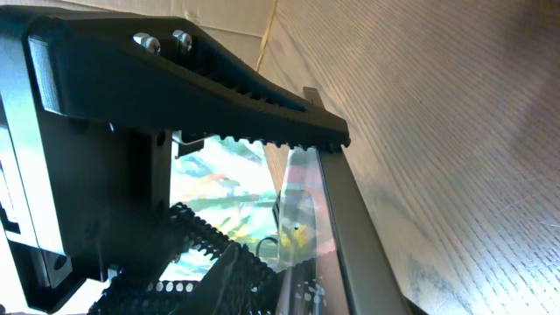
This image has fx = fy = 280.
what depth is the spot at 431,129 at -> 247 mm
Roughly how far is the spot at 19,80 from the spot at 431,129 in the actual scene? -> 267 mm
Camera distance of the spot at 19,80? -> 57 mm
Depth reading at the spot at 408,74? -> 273 mm
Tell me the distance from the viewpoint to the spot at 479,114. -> 209 mm
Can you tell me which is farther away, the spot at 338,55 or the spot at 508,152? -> the spot at 338,55
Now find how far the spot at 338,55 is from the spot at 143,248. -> 349 mm
